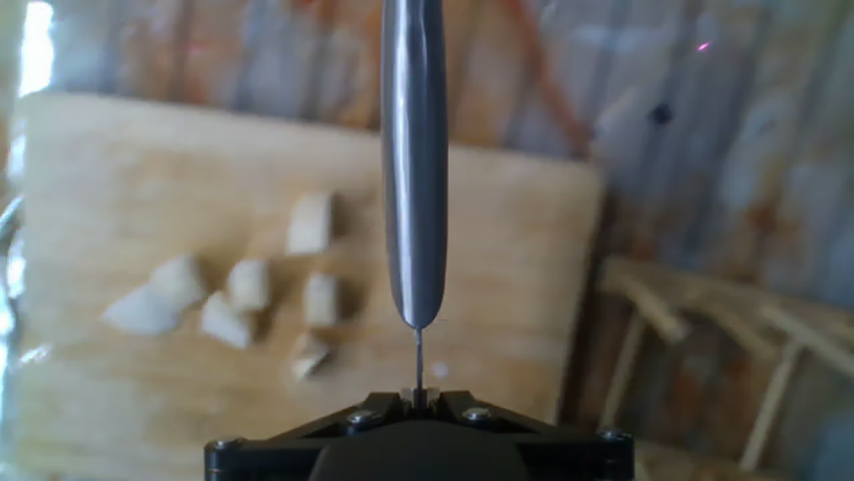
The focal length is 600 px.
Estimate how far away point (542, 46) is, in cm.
34.3
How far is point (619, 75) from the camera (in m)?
0.344
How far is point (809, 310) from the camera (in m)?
0.359
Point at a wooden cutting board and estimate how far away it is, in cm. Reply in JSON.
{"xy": [162, 181], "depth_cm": 34.7}
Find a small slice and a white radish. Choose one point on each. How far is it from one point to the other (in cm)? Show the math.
Small slice: pixel (227, 326), depth ≈ 34.9 cm
White radish: pixel (138, 313), depth ≈ 36.0 cm
Gap across the image ≈ 5.7 cm
Depth gap = 36.0 - 34.9 = 1.1 cm
Distance = √(gap across the image² + depth gap²) = √(5.7² + 1.1²) = 5.8 cm
